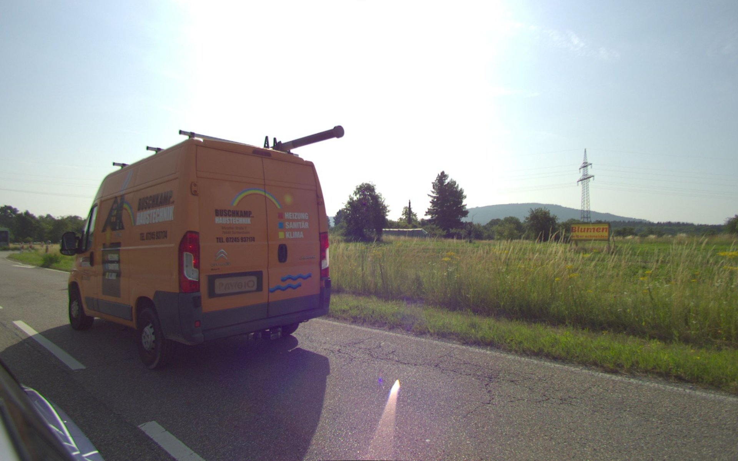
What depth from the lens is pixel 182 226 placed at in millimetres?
3724

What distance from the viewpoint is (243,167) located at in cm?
315

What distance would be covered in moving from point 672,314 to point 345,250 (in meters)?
4.61

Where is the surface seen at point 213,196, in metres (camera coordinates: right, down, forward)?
(-1.31, -0.28, 3.34)

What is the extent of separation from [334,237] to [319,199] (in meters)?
0.41

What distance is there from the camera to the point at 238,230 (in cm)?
309

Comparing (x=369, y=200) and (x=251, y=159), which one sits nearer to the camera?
(x=251, y=159)

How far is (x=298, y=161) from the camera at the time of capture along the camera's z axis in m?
3.61

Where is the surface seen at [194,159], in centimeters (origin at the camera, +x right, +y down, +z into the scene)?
(-164, -66, 372)

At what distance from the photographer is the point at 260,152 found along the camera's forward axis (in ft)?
10.7

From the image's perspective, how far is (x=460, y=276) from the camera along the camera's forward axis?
743 cm

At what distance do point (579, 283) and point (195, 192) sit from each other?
5763 mm

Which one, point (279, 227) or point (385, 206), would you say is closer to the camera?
point (279, 227)

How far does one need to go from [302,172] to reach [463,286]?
5.06m

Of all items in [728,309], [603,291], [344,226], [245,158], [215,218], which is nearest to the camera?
[245,158]

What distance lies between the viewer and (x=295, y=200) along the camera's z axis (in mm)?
3495

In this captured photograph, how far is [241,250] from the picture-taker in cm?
307

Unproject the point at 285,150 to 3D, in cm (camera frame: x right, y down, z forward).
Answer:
(-71, -70, 349)

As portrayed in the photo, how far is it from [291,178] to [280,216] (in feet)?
1.30

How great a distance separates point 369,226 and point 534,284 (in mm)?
4077

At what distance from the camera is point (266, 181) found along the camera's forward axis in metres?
3.31

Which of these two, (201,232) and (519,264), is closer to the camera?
(201,232)

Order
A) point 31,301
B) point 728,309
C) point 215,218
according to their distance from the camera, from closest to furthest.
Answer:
point 215,218
point 728,309
point 31,301
